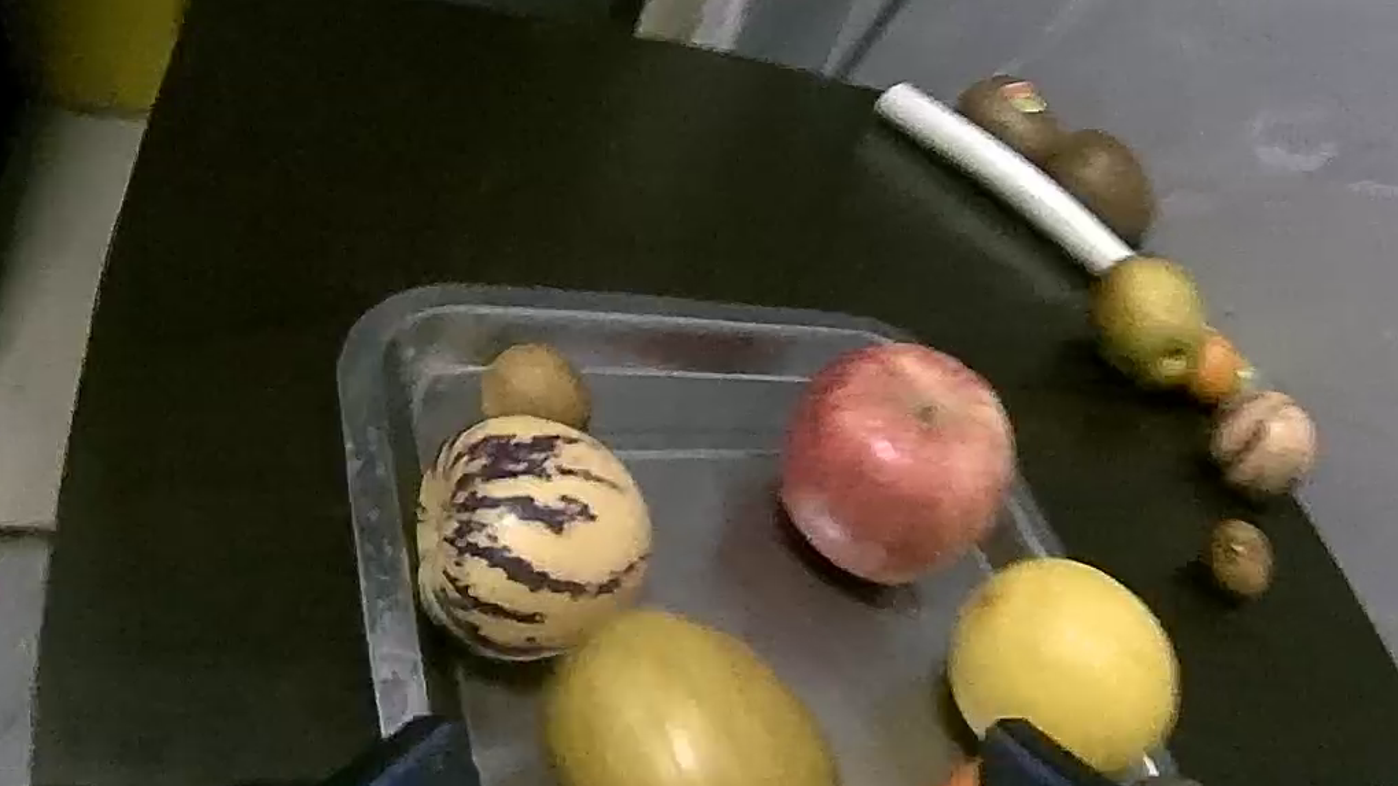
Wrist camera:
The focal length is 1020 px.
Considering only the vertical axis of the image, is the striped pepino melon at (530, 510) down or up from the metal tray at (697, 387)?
Down.
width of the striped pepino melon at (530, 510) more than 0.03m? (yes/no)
Yes.
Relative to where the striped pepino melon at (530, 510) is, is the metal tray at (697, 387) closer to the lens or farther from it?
Farther.
